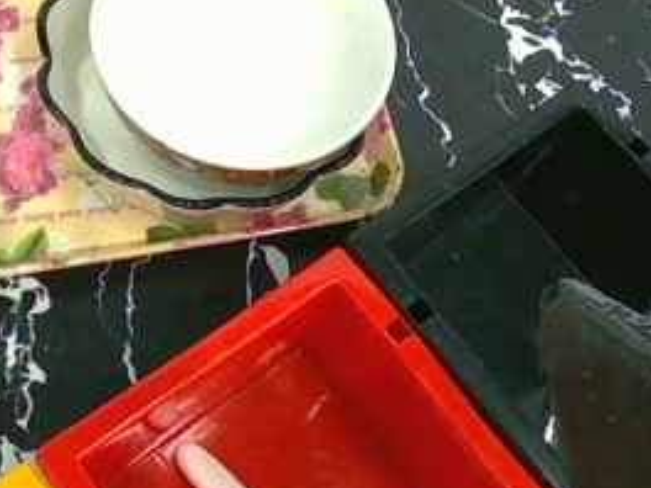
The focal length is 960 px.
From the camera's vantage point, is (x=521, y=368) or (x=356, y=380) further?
(x=521, y=368)

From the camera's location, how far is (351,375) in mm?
360

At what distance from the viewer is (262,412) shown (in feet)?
1.235

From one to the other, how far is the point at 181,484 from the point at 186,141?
12.8 centimetres

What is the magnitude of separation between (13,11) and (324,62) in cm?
15.9

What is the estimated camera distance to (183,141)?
333mm

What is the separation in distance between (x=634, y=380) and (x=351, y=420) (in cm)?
27.2

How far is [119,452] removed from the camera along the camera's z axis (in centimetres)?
31.9

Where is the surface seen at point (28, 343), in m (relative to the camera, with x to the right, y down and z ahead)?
(-0.116, 0.039, 0.372)

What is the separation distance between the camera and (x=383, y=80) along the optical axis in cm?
35.9

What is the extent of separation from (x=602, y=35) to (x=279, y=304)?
261mm

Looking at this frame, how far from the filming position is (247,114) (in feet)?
1.124

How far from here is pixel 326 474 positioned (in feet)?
1.221

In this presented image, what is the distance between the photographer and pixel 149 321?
1.263 ft

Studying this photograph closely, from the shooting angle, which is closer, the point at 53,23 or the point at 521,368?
the point at 53,23

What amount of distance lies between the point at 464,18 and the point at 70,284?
231 millimetres

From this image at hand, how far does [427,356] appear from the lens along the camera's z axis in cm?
31.9

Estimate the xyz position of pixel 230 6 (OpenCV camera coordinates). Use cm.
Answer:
(-3.6, -9.0, 35.8)

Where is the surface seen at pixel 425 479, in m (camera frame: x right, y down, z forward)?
(0.036, 0.085, 0.357)

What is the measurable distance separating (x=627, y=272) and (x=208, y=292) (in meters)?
0.171
